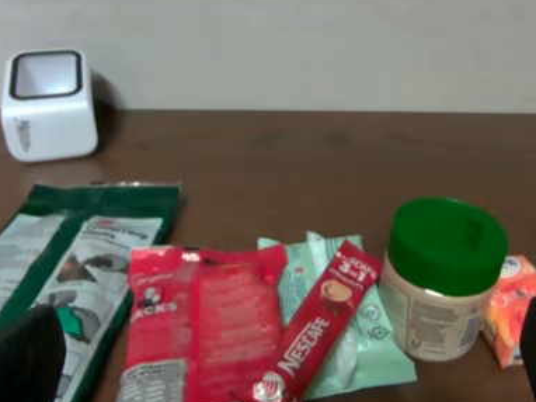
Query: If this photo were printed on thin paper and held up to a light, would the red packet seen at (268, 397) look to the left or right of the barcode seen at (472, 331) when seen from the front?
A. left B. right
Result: A. left
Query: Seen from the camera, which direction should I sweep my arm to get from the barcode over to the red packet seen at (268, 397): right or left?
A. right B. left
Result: B. left
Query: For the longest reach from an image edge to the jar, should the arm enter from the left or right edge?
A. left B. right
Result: A. left
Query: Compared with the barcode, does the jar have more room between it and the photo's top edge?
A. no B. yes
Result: A. no
